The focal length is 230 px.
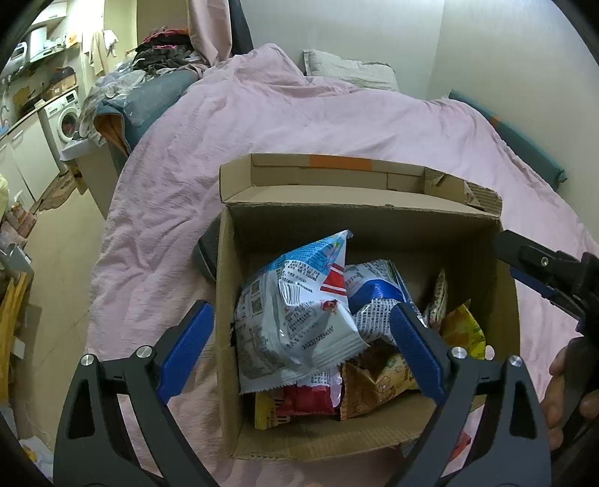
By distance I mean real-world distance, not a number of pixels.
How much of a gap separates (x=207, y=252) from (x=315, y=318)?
0.192 meters

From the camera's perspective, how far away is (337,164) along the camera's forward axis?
0.325 meters

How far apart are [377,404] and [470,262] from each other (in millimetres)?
199

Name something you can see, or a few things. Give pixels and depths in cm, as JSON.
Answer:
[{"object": "white-and-blue snack bag", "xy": [296, 300], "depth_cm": 13.0}, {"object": "open cardboard box", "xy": [374, 221], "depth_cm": 18.7}]

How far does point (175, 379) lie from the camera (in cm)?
6.3

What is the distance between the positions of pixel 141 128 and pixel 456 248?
530 millimetres

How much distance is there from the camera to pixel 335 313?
11.9 cm

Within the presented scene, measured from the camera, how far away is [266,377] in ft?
0.461

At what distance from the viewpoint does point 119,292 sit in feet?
0.757

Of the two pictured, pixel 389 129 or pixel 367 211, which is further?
pixel 389 129

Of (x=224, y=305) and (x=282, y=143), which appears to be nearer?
(x=224, y=305)

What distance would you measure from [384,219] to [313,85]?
840 mm

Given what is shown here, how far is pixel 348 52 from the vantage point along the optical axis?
43.69 inches

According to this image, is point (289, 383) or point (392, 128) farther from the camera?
point (392, 128)

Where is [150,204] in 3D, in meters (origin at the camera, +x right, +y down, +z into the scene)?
(-0.231, -0.055, 0.297)

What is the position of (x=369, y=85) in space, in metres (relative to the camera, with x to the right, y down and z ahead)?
(0.403, -0.912, 1.096)

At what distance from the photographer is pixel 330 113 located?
0.687m

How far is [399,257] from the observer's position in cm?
26.4
